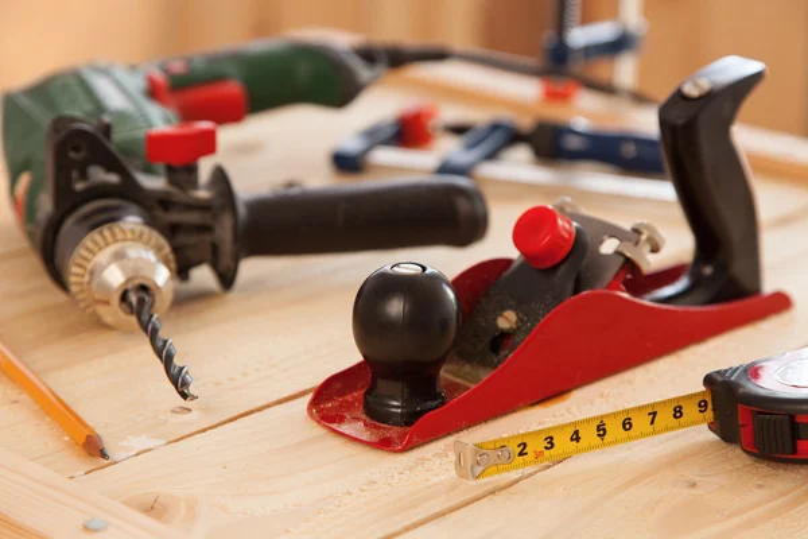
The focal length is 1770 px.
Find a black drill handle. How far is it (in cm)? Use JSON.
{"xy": [362, 216], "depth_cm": 78.5}
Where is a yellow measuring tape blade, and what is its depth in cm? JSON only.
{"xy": [581, 437], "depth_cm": 64.4}
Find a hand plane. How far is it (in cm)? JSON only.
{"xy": [559, 295], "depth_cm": 68.9}
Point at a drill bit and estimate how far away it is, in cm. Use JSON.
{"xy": [156, 341], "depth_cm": 69.9}
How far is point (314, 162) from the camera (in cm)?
100.3
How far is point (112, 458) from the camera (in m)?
0.652
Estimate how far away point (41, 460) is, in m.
0.653
